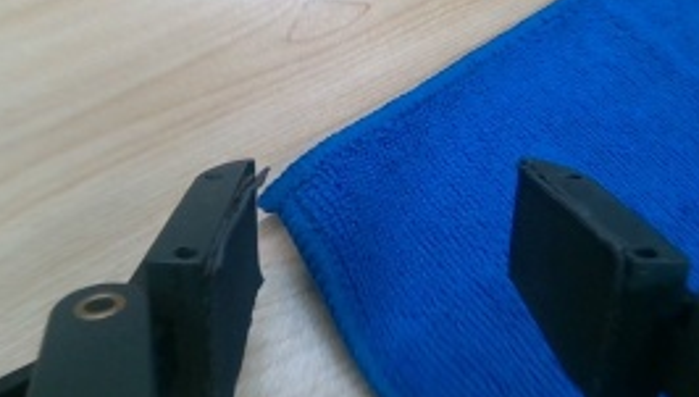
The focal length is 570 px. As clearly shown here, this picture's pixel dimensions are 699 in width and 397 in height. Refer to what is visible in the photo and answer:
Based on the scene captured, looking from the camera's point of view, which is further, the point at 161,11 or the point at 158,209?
the point at 161,11

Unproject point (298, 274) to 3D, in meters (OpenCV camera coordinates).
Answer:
(-0.012, 0.018, 0.137)

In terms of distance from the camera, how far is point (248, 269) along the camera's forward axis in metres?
0.092

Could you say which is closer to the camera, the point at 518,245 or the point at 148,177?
the point at 518,245

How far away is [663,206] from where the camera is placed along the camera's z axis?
0.159 m

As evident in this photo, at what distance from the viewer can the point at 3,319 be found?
0.399 ft

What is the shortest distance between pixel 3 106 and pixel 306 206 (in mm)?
86

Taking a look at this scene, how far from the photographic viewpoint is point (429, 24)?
182 millimetres

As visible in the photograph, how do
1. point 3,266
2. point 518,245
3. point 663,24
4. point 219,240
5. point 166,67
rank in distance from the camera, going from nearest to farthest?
point 219,240, point 518,245, point 3,266, point 166,67, point 663,24

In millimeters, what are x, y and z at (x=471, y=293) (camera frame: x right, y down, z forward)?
(29, 22, 138)

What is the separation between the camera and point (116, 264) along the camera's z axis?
13.1 cm

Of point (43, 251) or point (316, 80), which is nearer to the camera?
point (43, 251)

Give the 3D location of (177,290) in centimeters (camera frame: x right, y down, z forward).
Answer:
(-2.1, 1.1, 7.1)

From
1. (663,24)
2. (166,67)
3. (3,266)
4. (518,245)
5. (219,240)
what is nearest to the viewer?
(219,240)

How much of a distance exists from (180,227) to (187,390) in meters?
0.022

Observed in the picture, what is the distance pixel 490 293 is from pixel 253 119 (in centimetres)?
7.6

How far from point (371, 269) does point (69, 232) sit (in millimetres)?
72

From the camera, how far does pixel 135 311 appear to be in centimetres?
6.6

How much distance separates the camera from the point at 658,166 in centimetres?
16.6

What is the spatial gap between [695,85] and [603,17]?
0.036m

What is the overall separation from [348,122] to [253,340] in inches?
2.56

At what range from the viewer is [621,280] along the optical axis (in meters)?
0.073

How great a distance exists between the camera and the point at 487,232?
14.7 centimetres
